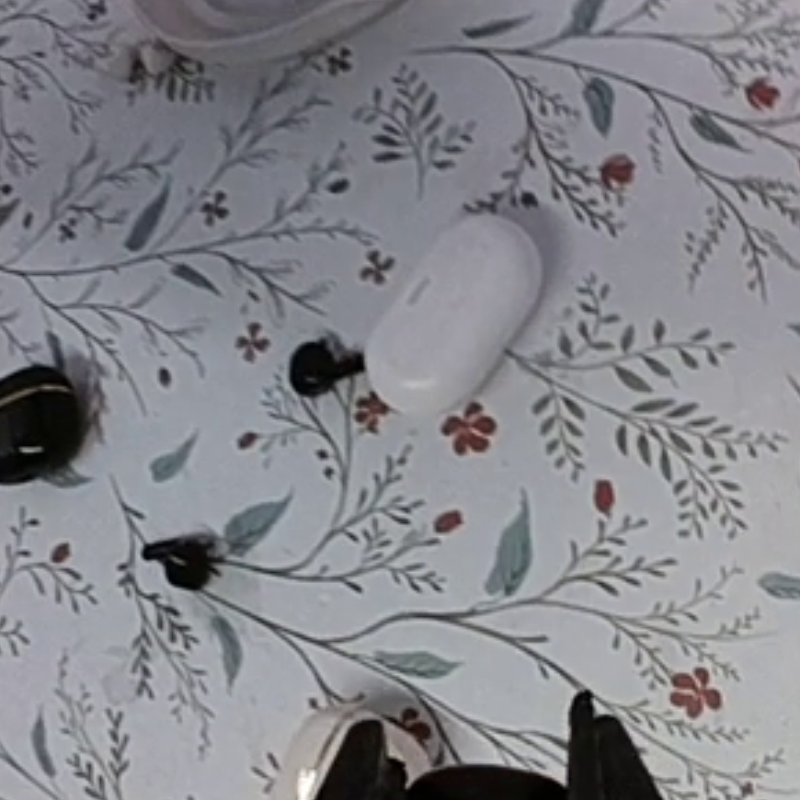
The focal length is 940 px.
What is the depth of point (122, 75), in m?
0.414
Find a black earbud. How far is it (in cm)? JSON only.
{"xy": [315, 365], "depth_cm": 30.8}
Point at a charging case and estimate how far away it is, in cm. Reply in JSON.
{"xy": [467, 296], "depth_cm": 27.7}
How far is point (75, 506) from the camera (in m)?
0.341
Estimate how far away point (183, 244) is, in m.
0.363
